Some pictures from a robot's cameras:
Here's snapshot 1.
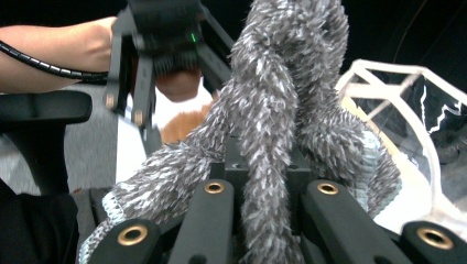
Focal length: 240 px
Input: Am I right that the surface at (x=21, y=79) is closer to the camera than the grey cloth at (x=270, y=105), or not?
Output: No.
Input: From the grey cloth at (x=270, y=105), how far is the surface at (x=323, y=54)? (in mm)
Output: 32
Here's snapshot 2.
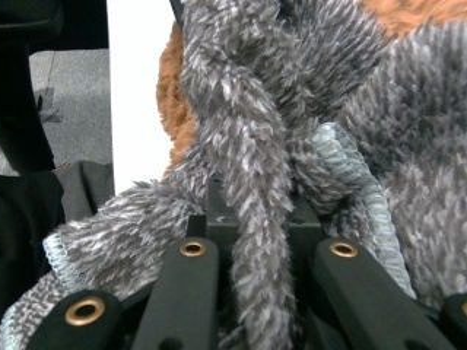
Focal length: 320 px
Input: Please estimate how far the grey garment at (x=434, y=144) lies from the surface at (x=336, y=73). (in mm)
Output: 37
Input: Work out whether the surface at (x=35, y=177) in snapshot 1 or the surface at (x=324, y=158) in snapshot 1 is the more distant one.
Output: surface at (x=35, y=177) in snapshot 1
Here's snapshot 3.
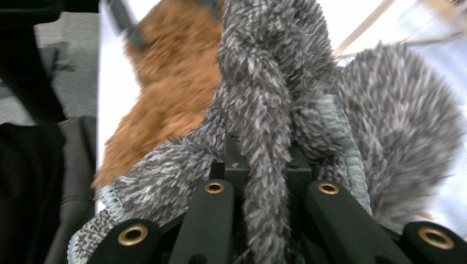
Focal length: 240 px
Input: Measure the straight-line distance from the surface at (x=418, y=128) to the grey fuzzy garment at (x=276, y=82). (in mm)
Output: 59
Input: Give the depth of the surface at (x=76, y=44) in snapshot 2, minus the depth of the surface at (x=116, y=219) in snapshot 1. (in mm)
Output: 1084
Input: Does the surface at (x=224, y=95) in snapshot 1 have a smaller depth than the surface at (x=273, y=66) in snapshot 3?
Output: No.
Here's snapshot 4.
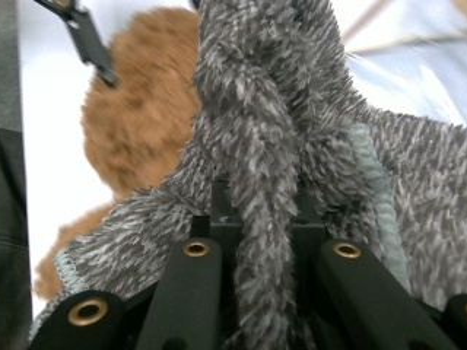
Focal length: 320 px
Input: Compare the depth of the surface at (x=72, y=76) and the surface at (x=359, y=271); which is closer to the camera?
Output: surface at (x=359, y=271)
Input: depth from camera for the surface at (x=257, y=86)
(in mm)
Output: 82
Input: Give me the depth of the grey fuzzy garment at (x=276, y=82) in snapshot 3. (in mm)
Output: 80
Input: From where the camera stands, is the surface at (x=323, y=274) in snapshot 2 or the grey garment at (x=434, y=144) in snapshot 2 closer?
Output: surface at (x=323, y=274) in snapshot 2
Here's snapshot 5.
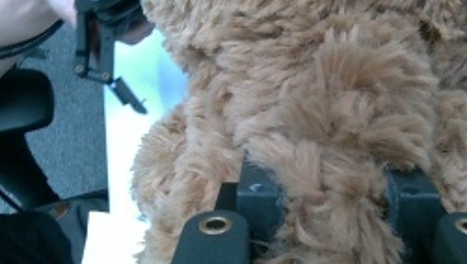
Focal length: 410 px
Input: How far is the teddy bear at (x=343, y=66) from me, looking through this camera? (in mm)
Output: 85
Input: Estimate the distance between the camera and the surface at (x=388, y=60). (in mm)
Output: 84
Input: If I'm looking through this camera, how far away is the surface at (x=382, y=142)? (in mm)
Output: 82
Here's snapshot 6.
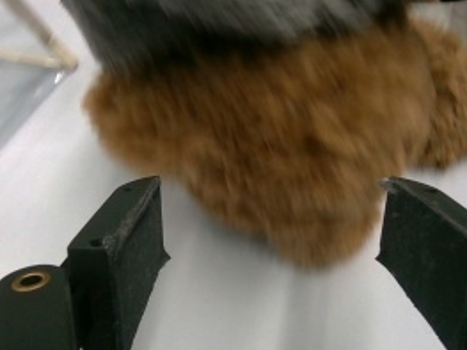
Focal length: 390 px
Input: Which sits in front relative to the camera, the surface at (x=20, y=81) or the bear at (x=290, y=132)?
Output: bear at (x=290, y=132)
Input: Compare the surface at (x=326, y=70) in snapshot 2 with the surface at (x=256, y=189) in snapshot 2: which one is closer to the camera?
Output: surface at (x=256, y=189) in snapshot 2
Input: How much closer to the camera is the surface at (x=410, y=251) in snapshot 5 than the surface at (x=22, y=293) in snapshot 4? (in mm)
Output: 216
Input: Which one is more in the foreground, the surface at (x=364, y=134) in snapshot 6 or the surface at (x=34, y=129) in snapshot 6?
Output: surface at (x=364, y=134) in snapshot 6
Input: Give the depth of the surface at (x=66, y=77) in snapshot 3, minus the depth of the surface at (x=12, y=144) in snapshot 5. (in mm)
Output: 591
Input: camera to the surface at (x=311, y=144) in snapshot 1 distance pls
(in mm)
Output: 102
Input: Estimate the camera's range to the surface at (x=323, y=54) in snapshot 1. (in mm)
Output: 94
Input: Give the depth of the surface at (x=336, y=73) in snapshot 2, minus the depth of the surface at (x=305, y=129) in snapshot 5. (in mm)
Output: 21
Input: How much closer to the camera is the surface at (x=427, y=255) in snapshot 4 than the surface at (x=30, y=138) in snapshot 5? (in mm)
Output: 1227
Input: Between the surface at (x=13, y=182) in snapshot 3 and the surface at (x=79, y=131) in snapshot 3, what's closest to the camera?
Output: surface at (x=13, y=182) in snapshot 3
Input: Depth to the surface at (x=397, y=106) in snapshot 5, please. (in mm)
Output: 84
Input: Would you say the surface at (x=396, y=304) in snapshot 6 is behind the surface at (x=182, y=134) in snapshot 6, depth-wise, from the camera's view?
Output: Yes.
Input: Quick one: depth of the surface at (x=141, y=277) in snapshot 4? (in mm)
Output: 89
